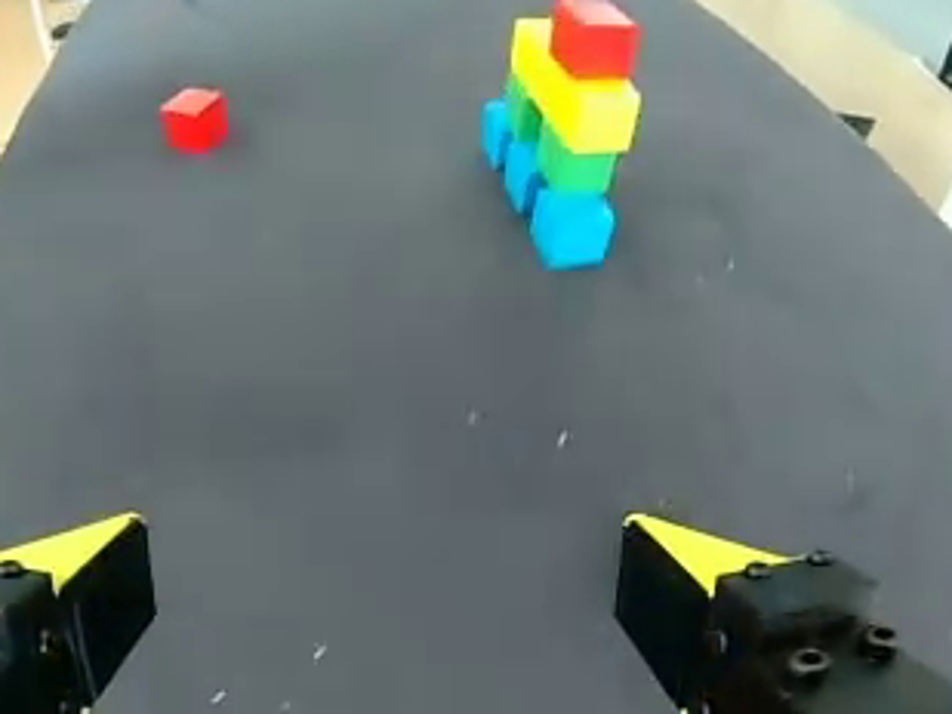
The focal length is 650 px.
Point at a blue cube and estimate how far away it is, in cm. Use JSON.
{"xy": [568, 220], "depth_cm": 30.7}
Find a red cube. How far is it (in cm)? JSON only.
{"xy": [596, 44], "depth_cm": 26.7}
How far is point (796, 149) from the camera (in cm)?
41.0
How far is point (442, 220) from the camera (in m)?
0.345
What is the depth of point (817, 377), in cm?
26.7
